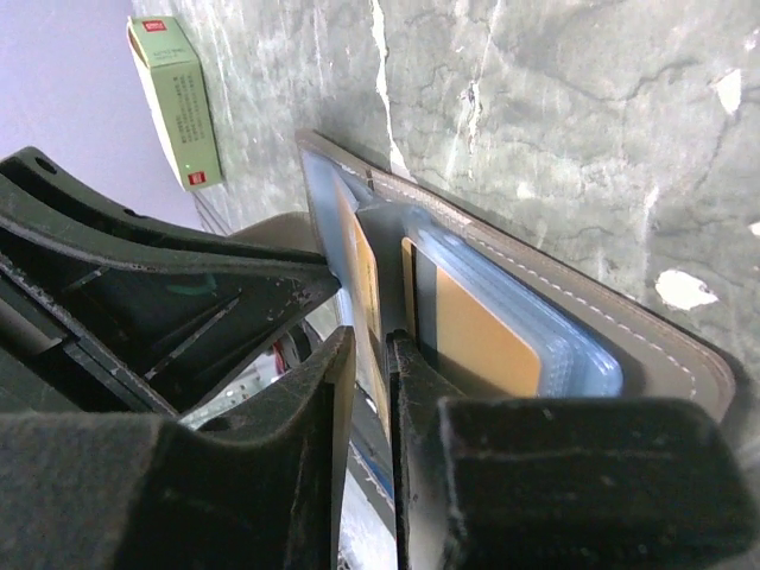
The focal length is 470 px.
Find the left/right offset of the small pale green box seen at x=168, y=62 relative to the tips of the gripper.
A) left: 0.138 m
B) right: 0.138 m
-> A
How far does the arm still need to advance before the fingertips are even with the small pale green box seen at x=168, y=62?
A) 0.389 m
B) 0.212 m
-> B
